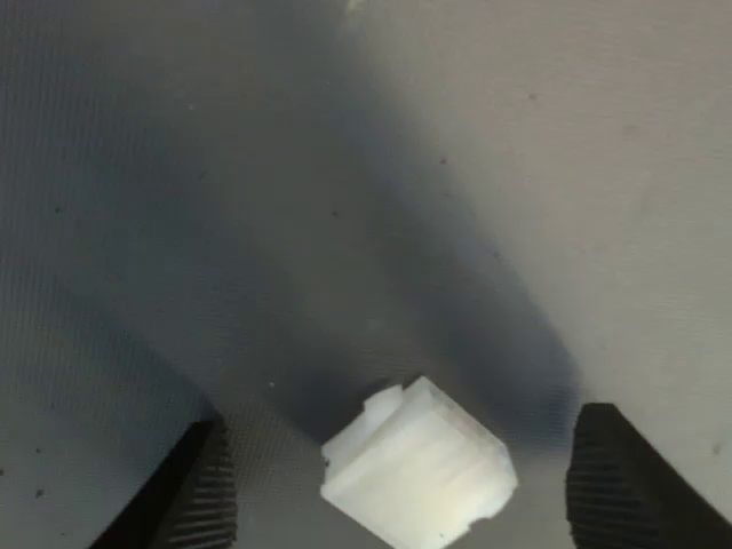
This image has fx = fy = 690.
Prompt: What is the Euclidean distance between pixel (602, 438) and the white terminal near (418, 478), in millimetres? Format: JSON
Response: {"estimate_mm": 29}

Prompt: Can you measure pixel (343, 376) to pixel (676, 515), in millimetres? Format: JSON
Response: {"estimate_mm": 50}

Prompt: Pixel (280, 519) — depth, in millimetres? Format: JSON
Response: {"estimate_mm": 122}

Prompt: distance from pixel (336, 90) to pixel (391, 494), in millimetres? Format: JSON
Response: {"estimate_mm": 62}

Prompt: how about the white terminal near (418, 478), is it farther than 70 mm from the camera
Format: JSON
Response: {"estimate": true}

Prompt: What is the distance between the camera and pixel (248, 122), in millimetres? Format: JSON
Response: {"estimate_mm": 90}

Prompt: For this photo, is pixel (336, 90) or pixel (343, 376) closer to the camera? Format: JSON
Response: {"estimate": "pixel (336, 90)"}

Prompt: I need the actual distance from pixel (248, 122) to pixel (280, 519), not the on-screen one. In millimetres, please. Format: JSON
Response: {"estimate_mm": 70}

